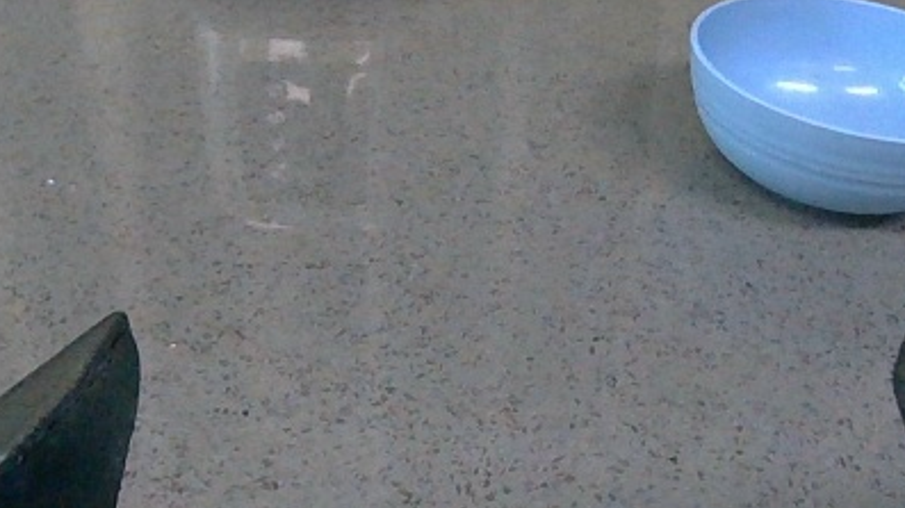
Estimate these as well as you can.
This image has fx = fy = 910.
the blue bowl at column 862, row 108 lateral displacement from the gripper axis: 20 centimeters right
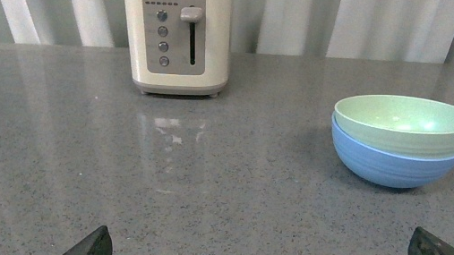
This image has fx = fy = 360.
the blue bowl at column 386, row 168 lateral displacement from the gripper axis: 15 centimeters right
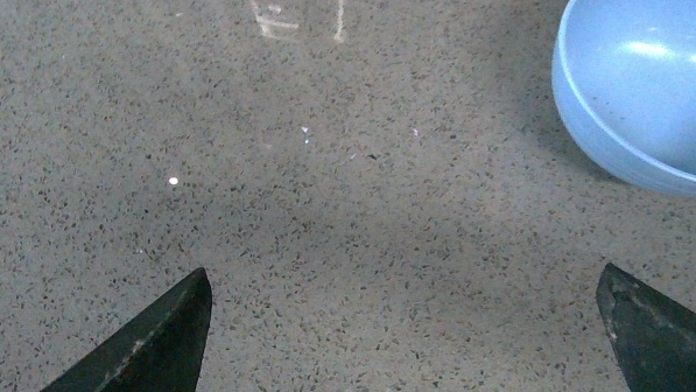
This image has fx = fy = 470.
the blue bowl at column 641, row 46 lateral displacement from the gripper axis: 16 centimeters right
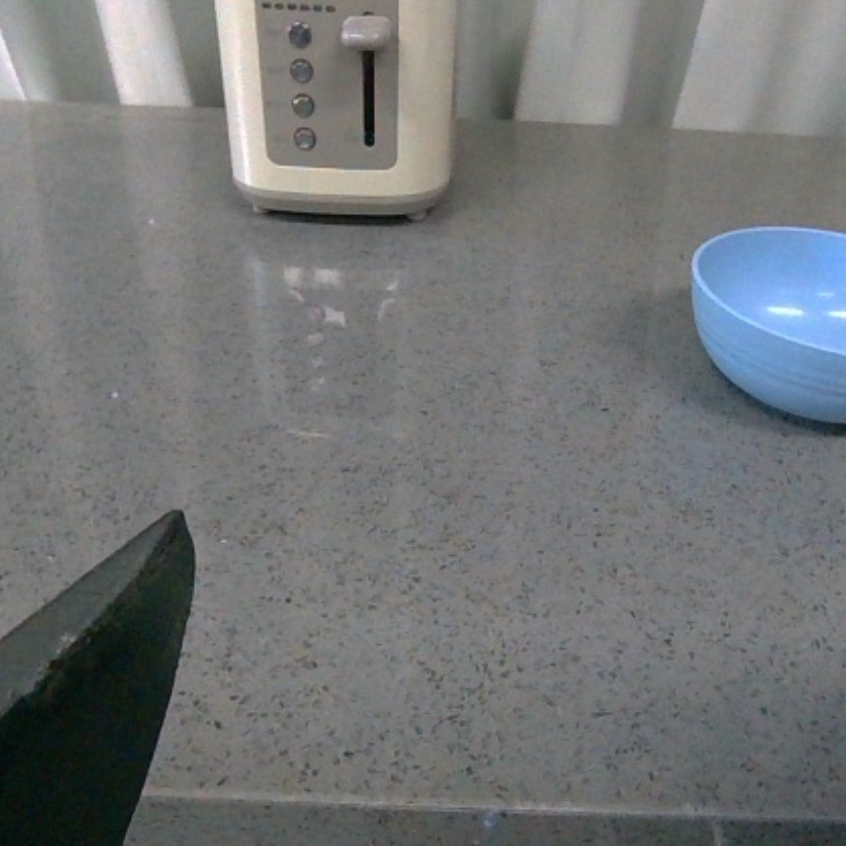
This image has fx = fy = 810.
the blue bowl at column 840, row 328 lateral displacement from the gripper axis: 20 centimeters right
